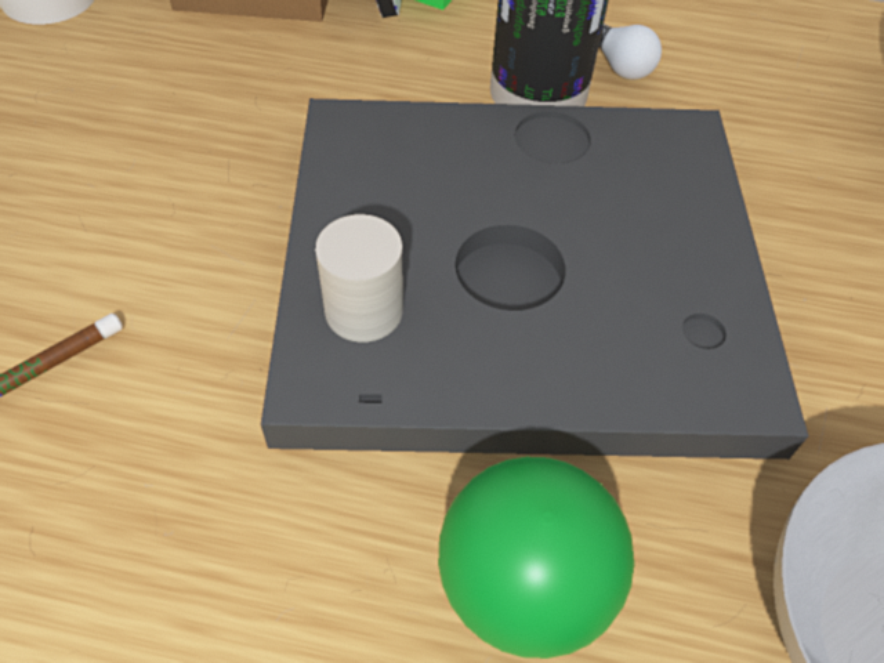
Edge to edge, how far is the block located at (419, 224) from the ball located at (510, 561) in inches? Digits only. 0.9
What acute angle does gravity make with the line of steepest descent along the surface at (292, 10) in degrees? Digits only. 0
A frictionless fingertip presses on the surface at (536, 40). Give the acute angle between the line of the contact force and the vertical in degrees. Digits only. 90
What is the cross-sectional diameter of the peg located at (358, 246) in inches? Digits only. 1.3
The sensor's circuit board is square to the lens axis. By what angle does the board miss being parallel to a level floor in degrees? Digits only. 35
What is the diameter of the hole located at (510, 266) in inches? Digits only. 2.0
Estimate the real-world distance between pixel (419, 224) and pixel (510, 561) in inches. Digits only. 7.1
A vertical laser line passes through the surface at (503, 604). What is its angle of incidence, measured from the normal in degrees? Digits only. 52
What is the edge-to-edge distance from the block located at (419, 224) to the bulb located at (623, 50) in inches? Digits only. 1.6
